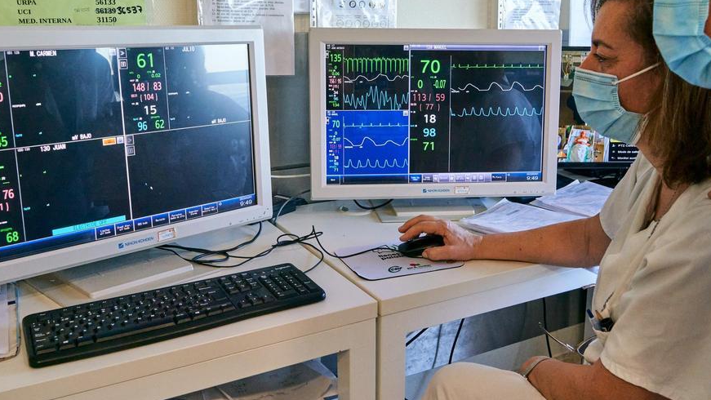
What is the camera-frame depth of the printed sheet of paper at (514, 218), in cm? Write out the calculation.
Opposite edges: (461, 225), (582, 217)
Physical span across the view: about 28.2 cm
Apparent span = sqrt((582 - 461)^2 + (225 - 217)^2) = 121 px
Focal length: about 650 px
Distance = focal length * physical span / apparent span = 650 * 28.2 / 121 = 151.5 cm
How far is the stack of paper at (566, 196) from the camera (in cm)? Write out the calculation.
Opposite edges: (530, 203), (612, 189)
Physical span across the view: about 21.3 cm
Apparent span = sqrt((612 - 530)^2 + (203 - 189)^2) = 83 px
Distance = focal length * physical span / apparent span = 650 * 21.3 / 83 = 166.8 cm
